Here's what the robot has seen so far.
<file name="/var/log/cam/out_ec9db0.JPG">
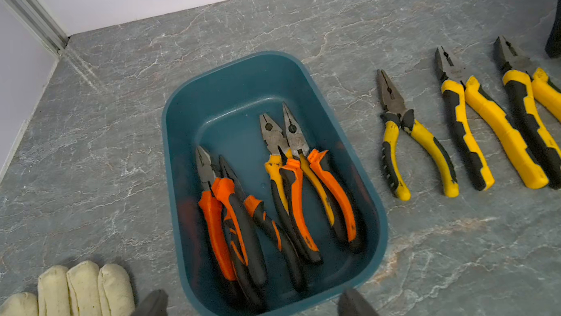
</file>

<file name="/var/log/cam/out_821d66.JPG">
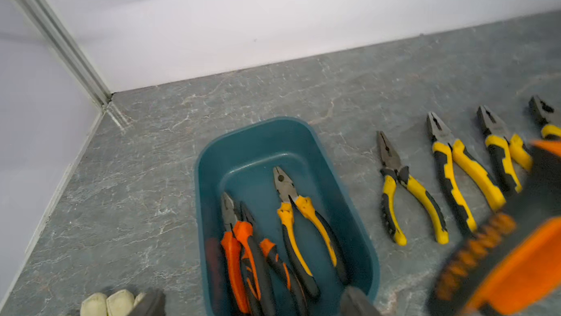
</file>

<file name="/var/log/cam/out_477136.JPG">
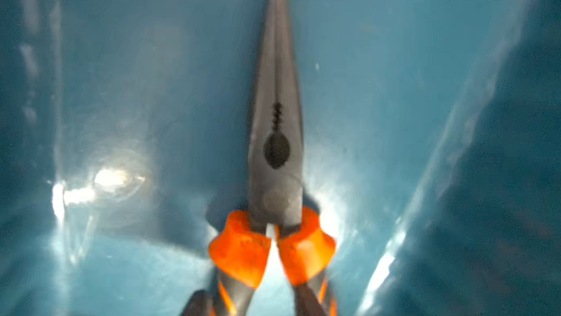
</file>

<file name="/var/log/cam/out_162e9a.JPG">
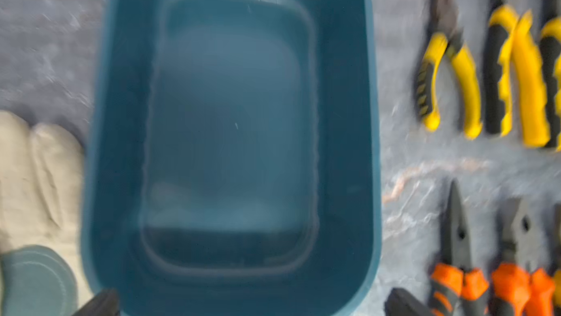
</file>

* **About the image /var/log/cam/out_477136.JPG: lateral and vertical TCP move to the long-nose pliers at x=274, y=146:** Right by 0.3 in and up by 2.0 in.
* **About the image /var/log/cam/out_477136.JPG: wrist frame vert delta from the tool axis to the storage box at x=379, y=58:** Up by 2.9 in.
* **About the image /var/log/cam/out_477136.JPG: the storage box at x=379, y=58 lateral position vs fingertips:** Right by 1.6 in.
